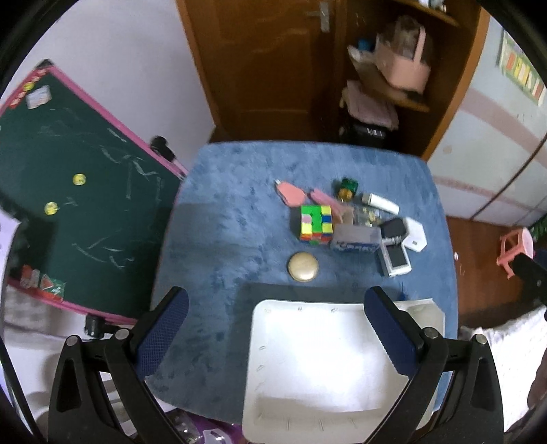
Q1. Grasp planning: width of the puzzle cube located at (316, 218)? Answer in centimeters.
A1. Around 5.5 centimeters, I'd say.

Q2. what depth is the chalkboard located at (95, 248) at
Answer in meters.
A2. The camera is 0.368 meters from the chalkboard located at (95, 248).

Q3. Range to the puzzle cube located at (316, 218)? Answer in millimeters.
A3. The camera is 364 millimeters from the puzzle cube located at (316, 218).

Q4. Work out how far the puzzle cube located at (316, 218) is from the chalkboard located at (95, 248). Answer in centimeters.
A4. Just about 50.7 centimeters.

